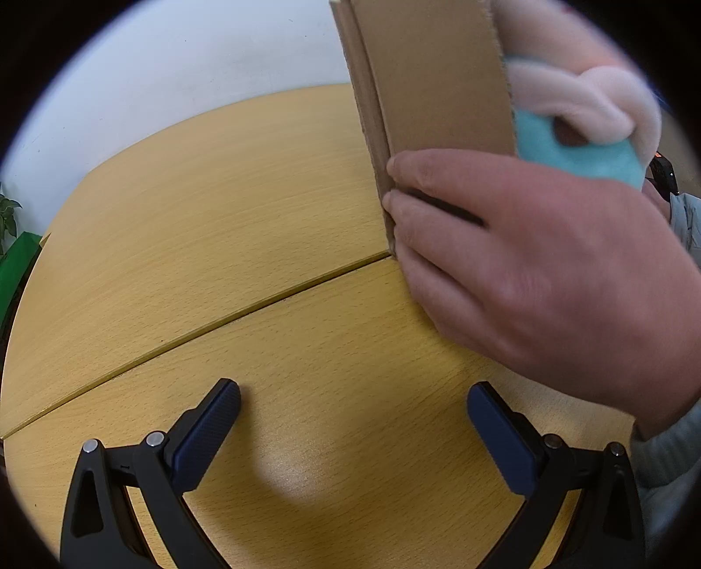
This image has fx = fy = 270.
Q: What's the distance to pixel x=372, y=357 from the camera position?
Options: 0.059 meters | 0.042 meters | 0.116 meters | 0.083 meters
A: 0.116 meters
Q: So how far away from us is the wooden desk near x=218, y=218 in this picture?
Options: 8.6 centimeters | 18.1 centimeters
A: 18.1 centimeters
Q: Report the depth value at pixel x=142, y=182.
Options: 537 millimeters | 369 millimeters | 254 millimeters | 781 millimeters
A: 254 millimeters
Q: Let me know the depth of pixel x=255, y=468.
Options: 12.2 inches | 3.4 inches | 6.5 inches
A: 3.4 inches
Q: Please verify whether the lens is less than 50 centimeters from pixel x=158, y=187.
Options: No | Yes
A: Yes
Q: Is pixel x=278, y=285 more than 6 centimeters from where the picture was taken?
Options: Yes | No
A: Yes
